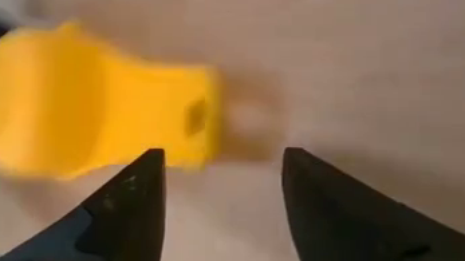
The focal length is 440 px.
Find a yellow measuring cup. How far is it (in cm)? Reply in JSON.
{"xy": [78, 106], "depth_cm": 15.5}
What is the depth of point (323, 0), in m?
0.111
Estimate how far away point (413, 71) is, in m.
0.094
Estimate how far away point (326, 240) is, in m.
0.081
